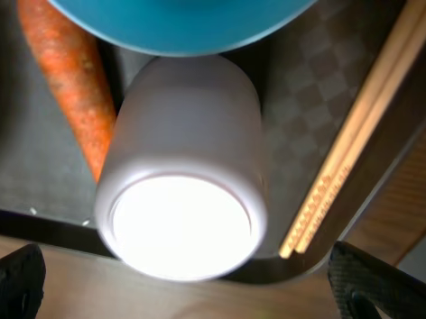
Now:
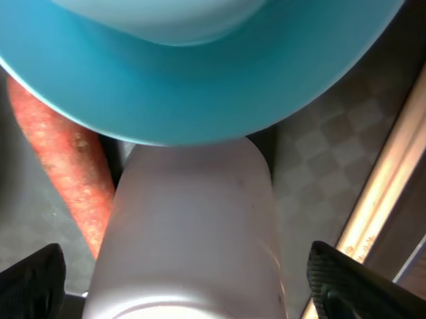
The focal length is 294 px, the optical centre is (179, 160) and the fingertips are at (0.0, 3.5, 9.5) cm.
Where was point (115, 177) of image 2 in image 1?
[117, 106]
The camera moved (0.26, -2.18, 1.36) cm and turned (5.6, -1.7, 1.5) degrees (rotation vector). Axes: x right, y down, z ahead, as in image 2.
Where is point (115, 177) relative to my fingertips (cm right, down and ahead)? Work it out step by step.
Match in image 1: (117, 106)
Lens distortion: small
Without the rotation = (117, 106) rotated by (-5.6, 1.7, -1.5) degrees = (126, 137)
Disparity in y = 137 - 177 = -40 px
Pixels from centre = 137 - 160 = -23 px
Depth = (focal length * move down - pixels from centre * move ahead) / disparity = (294 * (-2.18) - (-23) * 1.36) / (-40) = (-640.92 - (-31.28)) / (-40) = -609.64 / (-40) = 15.2 cm
Right of the camera = (x - centre x) * depth / focal length = (115 - 179) * 15.2 / 294 = -3.3 cm
Down from the camera = (y - centre y) * depth / focal length = (177 - 160) * 15.2 / 294 = 0.9 cm
Offset = (right, down, depth) - fingertips = (-3.3, 0.9, 15.2) - (0.0, 3.5, 9.5) = (-3.3, -2.6, 5.7) cm
Between the fingers? no
